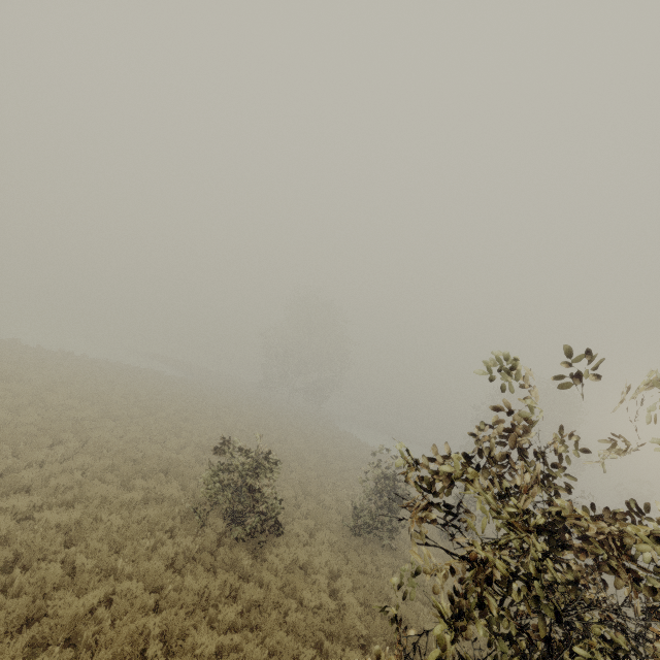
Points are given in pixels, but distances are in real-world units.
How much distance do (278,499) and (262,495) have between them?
56 cm

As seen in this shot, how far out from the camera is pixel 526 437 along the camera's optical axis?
385 centimetres

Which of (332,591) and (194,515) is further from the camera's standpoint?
(194,515)

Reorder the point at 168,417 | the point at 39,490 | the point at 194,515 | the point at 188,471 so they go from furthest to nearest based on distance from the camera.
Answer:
the point at 168,417
the point at 188,471
the point at 194,515
the point at 39,490

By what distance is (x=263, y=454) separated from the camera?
10.9 meters

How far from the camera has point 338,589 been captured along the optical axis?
33.0ft

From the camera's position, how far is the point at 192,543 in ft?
31.2

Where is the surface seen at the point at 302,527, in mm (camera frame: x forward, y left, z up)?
(12469, 1033, -7462)

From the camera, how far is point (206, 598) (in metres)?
7.77

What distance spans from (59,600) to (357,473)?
67.2 feet

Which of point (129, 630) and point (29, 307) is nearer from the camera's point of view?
point (129, 630)

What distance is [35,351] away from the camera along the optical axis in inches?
985

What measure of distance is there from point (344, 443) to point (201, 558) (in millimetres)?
26377

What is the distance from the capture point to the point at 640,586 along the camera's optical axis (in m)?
2.51

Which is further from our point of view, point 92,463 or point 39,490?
point 92,463

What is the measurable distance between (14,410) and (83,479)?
6187mm

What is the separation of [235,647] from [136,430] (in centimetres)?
1285

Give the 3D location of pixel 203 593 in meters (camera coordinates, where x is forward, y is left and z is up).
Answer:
(8.23, 3.15, -6.57)

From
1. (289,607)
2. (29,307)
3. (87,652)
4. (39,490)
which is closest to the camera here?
(87,652)

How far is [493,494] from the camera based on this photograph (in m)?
2.57

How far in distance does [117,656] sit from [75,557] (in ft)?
9.49

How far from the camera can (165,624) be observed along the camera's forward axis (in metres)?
6.77
